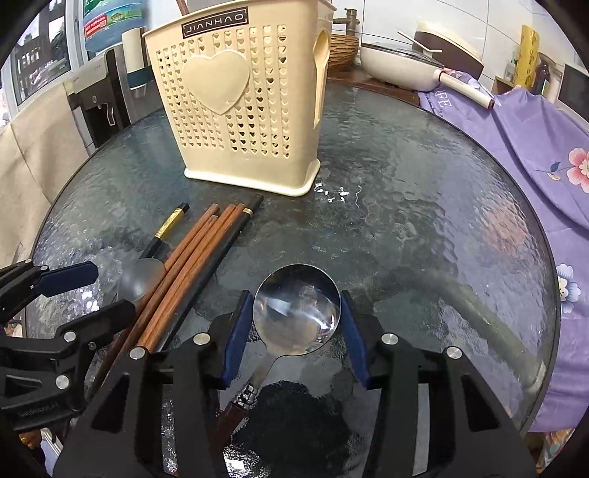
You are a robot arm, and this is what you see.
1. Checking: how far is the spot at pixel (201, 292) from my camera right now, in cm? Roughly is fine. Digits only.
13
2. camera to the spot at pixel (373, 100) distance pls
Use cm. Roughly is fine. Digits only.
41
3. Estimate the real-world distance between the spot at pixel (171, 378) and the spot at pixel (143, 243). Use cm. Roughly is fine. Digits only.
13
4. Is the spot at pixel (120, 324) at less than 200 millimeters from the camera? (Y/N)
Y.
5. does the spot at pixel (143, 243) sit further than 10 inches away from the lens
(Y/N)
N.
